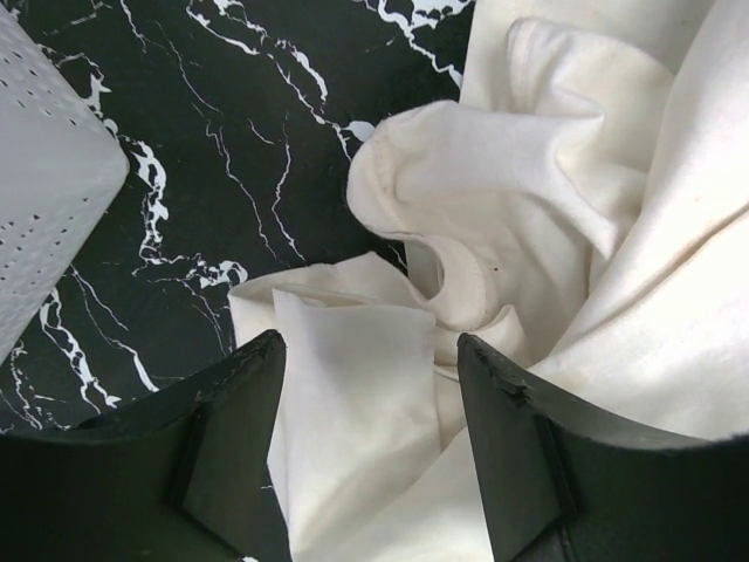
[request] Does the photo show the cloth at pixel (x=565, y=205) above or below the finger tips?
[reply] above
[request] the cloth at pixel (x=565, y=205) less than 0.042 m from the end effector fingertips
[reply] no
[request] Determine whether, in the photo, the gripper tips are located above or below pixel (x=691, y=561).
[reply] above
